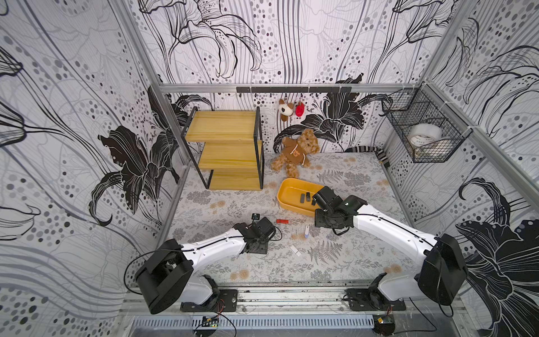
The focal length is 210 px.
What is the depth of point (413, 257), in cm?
45.7
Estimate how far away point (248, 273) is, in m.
0.821
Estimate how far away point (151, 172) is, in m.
0.918
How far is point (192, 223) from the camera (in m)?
0.960
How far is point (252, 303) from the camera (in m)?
0.768
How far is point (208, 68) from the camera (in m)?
0.884
